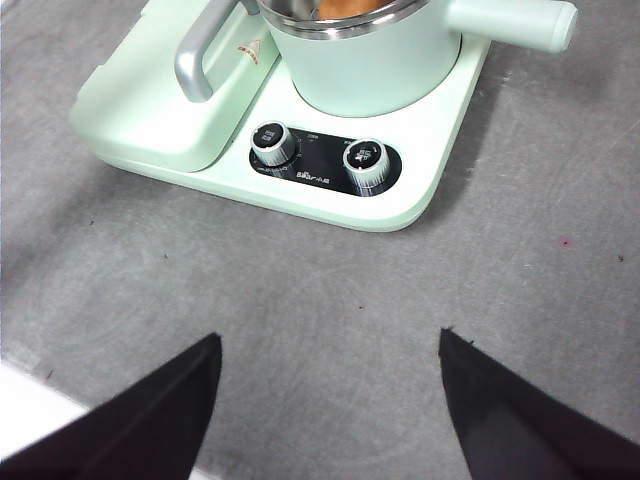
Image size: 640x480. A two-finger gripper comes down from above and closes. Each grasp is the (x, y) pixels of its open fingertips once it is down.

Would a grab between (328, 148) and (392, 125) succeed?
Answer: No

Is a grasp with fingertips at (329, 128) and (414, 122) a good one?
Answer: No

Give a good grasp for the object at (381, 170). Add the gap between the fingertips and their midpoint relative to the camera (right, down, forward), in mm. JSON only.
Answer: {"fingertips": [[334, 176], [402, 156]], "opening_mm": 54, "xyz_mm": [31, -55, 346]}

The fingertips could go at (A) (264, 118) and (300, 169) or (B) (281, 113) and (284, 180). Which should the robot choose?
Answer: A

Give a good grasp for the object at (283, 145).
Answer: [[262, 120], [293, 174]]

